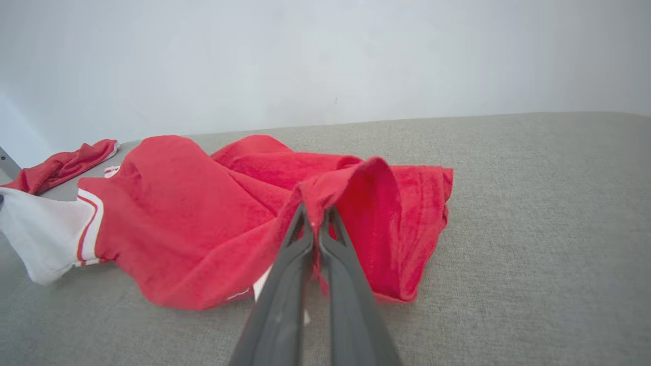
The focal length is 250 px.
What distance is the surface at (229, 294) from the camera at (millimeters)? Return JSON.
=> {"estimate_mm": 173}
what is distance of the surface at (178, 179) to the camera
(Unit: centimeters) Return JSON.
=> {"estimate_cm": 25.3}
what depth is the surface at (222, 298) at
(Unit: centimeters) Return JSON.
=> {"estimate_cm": 17.4}
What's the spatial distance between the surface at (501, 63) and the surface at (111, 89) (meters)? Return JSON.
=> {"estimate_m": 0.954}
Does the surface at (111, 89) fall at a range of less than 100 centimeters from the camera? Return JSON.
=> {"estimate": true}
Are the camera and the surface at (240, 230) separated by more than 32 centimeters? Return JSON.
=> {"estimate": false}
